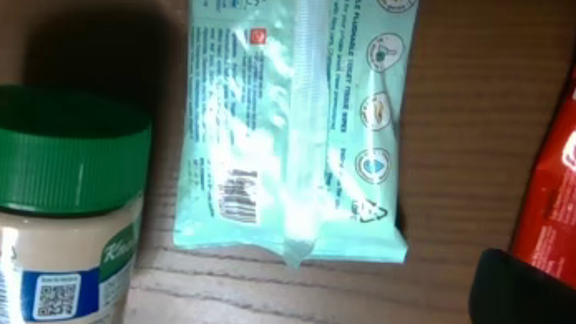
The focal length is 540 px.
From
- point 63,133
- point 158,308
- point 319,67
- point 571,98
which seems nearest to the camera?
point 63,133

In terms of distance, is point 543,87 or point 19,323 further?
point 543,87

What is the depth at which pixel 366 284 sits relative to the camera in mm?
224

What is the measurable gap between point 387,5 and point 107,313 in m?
0.13

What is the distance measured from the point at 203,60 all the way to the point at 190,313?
0.11 meters

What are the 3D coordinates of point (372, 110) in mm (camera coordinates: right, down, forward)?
(26, -17, 176)

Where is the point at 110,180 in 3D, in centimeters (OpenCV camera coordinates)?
(-5.2, 0.6, 15.4)

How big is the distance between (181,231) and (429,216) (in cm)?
9.3

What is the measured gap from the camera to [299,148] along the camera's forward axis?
0.18m

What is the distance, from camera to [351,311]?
22.7 centimetres

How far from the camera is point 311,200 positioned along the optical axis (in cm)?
19.1

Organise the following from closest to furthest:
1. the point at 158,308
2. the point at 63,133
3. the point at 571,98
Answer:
the point at 63,133 → the point at 571,98 → the point at 158,308

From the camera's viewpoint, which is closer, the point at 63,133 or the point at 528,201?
the point at 63,133

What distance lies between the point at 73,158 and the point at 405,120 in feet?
0.39

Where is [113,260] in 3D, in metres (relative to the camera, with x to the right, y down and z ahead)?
(-0.054, 0.031, 0.165)

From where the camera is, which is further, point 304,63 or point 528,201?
point 528,201

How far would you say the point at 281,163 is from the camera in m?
0.19

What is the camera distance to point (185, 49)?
196mm

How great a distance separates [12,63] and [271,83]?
10.4cm

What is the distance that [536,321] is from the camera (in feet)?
0.29

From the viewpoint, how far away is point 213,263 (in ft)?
0.72

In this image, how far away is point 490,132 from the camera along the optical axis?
0.684 ft

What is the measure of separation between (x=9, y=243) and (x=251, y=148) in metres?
0.08
